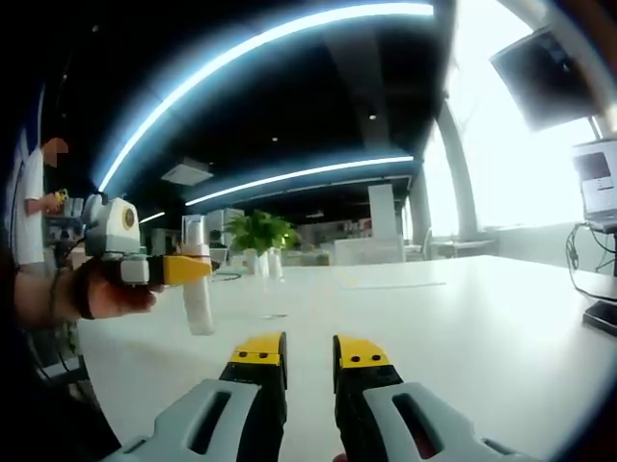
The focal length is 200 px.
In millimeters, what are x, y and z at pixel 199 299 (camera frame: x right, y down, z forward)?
(-118, 61, 174)

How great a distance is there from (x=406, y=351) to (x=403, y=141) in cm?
377.2

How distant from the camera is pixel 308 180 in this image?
4.35 metres

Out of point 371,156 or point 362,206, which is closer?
point 371,156

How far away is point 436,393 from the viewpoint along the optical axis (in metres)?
0.11

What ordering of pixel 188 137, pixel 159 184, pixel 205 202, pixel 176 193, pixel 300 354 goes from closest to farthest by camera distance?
pixel 300 354 < pixel 188 137 < pixel 159 184 < pixel 176 193 < pixel 205 202

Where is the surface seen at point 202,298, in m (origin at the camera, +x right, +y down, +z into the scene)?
(-0.114, 0.061, 0.176)

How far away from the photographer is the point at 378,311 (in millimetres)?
341

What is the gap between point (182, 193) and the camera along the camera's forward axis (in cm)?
399.2

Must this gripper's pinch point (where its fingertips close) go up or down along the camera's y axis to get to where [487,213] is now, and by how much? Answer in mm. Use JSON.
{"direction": "up", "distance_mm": 296}

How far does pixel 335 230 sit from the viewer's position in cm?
495.0

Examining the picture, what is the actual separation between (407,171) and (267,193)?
3.32m

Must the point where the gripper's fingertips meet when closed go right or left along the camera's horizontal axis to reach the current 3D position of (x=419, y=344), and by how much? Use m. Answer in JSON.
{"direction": "right", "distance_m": 0.109}

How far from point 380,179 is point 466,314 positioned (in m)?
4.71

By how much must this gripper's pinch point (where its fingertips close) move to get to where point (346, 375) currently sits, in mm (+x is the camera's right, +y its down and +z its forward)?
(0, -2, -62)

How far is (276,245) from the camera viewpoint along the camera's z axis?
956mm

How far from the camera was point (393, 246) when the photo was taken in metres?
1.19

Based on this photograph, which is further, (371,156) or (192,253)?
(371,156)

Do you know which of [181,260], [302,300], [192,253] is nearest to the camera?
[181,260]

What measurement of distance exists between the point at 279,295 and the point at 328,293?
0.13m

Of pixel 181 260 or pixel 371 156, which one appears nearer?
pixel 181 260

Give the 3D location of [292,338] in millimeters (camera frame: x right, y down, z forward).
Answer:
(-33, 136, 255)

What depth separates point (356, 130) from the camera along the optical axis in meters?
2.84

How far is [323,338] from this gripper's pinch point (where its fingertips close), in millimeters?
145

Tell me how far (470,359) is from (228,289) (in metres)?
0.65

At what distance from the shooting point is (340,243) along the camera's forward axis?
1325 mm

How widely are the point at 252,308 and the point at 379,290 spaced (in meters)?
0.32
